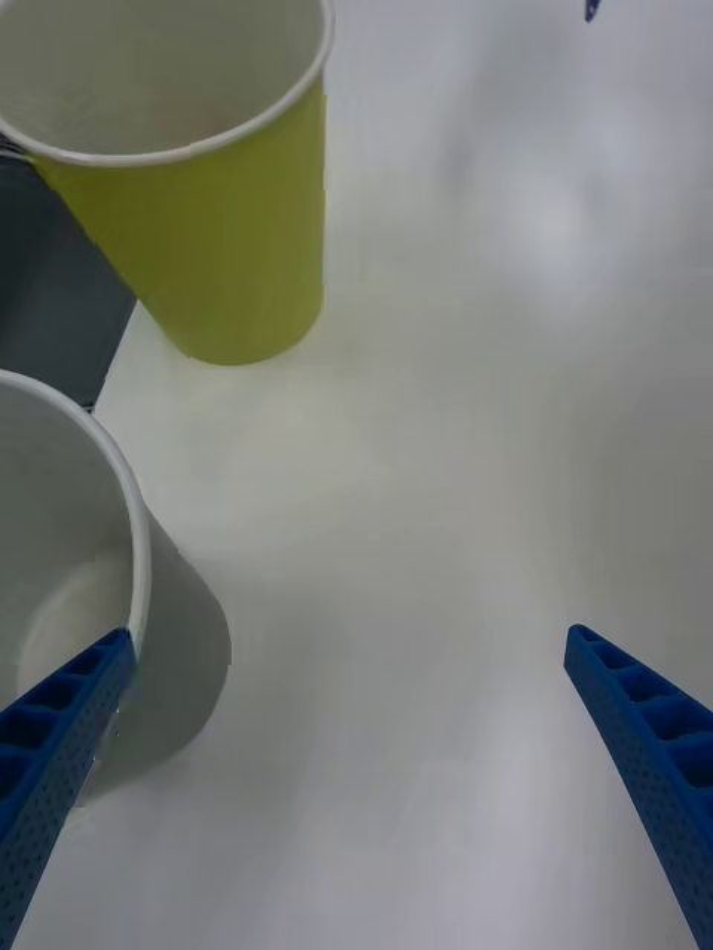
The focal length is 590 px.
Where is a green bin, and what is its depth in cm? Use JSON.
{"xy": [223, 192], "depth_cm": 33.2}
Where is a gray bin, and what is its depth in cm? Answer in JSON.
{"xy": [89, 595], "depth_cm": 41.1}
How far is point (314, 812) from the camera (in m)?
0.382
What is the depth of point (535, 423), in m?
0.483
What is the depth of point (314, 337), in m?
0.524
